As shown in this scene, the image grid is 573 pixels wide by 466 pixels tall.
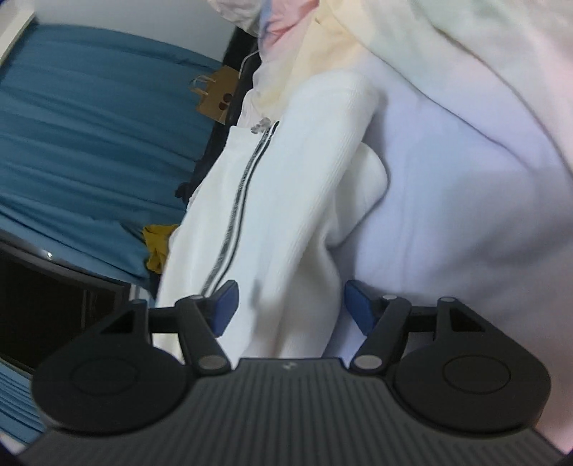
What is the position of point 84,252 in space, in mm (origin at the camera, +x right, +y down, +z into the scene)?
(-1091, 142, 1086)

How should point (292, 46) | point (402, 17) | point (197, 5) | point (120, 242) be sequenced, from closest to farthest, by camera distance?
1. point (402, 17)
2. point (292, 46)
3. point (197, 5)
4. point (120, 242)

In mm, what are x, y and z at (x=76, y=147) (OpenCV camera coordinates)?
(-1245, -448, 1116)

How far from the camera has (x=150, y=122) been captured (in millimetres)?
1300

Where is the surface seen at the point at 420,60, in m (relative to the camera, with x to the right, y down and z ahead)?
(0.072, -0.092, 0.115)

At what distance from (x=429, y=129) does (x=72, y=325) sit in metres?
2.079

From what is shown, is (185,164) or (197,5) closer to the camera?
(197,5)

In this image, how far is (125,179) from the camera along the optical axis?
4.148ft

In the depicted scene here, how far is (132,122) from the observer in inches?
49.24

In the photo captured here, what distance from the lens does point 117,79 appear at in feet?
3.846

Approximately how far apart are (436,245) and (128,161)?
1.568 meters

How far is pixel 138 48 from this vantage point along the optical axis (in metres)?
1.182

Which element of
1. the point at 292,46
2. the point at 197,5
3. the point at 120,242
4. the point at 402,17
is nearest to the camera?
the point at 402,17

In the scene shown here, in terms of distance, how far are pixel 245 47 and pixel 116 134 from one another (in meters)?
0.848

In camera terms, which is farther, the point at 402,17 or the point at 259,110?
the point at 259,110

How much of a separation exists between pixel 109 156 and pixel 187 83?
0.641 meters

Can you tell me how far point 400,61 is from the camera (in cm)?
12.9

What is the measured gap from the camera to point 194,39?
4.016ft

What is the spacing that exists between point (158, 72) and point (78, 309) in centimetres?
161.3

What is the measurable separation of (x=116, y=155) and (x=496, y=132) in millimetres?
1614

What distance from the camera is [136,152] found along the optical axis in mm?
1282

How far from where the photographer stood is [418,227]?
0.341ft

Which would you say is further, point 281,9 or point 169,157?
point 169,157
